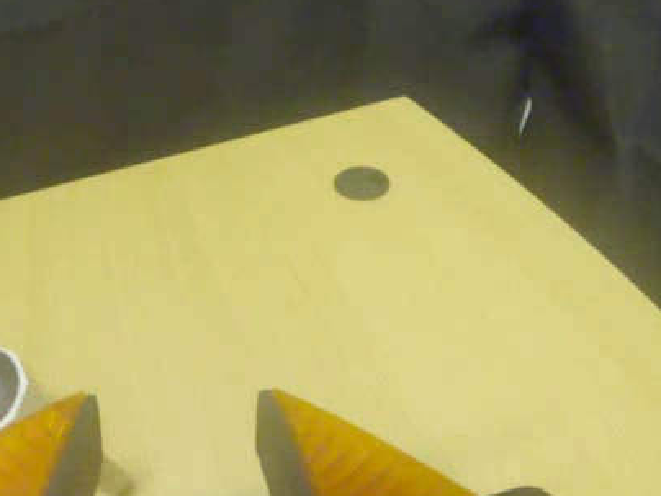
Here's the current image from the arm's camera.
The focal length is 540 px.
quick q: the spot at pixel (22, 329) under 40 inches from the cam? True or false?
true
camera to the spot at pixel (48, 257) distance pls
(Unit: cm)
45 centimeters
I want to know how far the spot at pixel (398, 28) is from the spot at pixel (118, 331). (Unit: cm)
55 centimeters
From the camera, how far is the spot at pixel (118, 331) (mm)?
388 millimeters
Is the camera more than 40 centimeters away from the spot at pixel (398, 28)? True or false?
true
